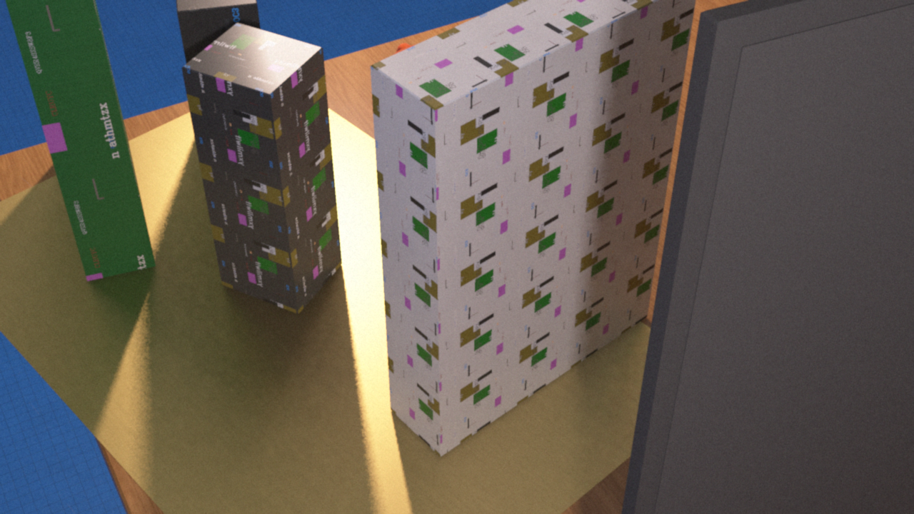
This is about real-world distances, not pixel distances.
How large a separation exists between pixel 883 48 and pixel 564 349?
1.751 feet

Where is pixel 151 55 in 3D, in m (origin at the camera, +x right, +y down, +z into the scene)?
(-0.640, -0.422, 2.476)

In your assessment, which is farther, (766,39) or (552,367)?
(552,367)

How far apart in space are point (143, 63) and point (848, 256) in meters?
2.235

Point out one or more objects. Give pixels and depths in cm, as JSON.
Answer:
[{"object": "box", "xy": [520, 198], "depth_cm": 71.4}]

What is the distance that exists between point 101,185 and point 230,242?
104 millimetres

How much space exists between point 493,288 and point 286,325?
226 mm

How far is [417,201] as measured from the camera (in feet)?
2.222

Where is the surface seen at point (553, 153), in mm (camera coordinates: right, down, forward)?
(58, -62, 712)

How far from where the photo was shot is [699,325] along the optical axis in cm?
38.6

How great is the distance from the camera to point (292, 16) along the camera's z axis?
8.492 ft

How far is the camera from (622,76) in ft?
2.354

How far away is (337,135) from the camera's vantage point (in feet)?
3.571

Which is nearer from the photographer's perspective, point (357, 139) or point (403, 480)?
point (403, 480)

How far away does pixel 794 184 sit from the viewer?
0.359 metres

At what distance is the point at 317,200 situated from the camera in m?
0.885

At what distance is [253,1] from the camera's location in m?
0.865

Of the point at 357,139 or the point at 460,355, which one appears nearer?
the point at 460,355
